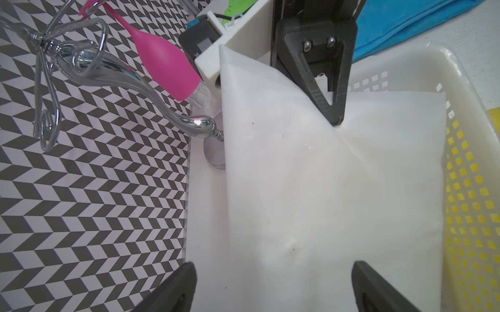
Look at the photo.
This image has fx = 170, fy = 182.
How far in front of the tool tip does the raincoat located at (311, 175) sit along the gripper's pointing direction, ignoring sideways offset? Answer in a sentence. The axial distance from the jaws to the raincoat located at (311, 175) is 0.046 metres.
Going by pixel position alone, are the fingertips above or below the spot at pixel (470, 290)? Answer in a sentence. The fingertips appear above the spot at pixel (470, 290) in the image.
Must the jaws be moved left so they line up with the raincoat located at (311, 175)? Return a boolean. false
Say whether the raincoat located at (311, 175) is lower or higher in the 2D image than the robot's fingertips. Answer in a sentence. The raincoat located at (311, 175) is higher in the 2D image.
